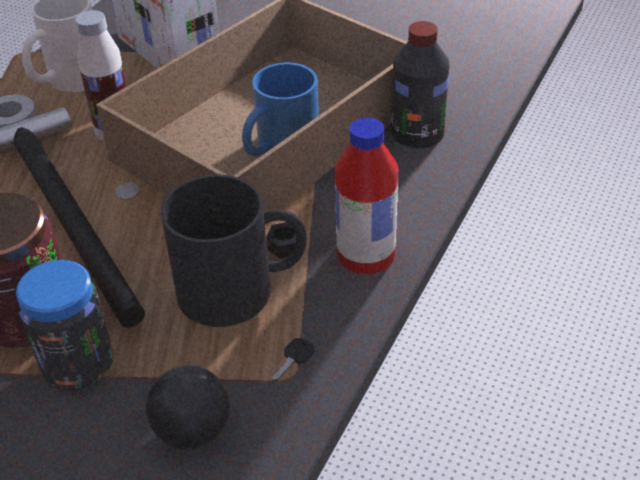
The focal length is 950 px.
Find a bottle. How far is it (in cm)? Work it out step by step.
Pixel: (420, 88)
Edge pixels: (418, 147), (423, 21)
Apparent span = √((423 − 418)² + (147 − 21)²) = 126 px
Physical span ≈ 13.9 cm
Distance from the camera = focal length × physical span ÷ apparent span = 950 × 13.9 ÷ 126 = 104.8 cm
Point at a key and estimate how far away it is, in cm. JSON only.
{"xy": [295, 355], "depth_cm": 83.2}
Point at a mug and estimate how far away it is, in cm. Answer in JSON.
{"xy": [56, 43], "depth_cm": 109.9}
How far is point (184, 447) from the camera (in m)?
0.744
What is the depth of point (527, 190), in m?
2.375
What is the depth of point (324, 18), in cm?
113.1
